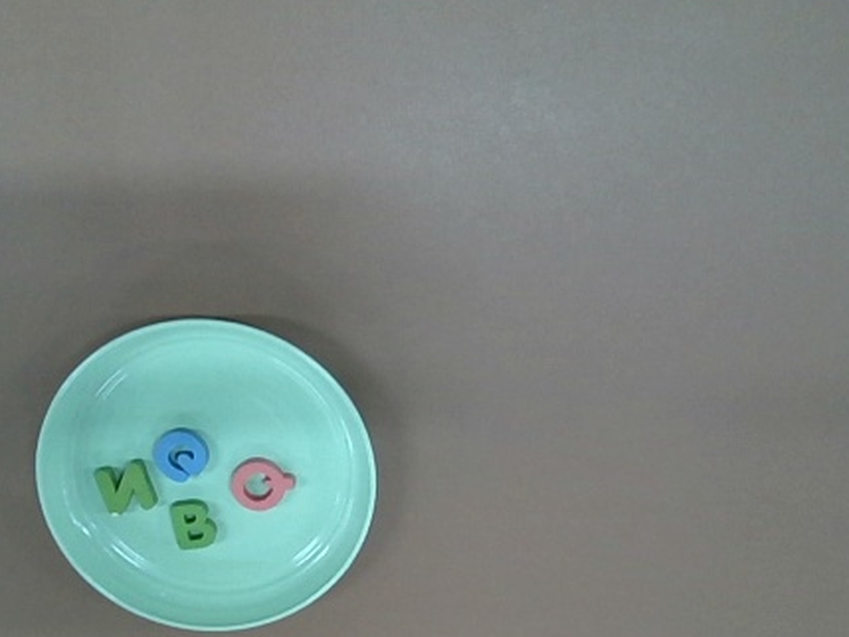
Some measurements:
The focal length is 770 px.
Sliding the green letter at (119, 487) straight sideways out of the frame, which way is the longer trip, right or left?
(A) left (B) right
B
If a spotlight crossed the photo starting at the left edge, would it light the green letter before or after lighting the centre?
(A) before (B) after
A
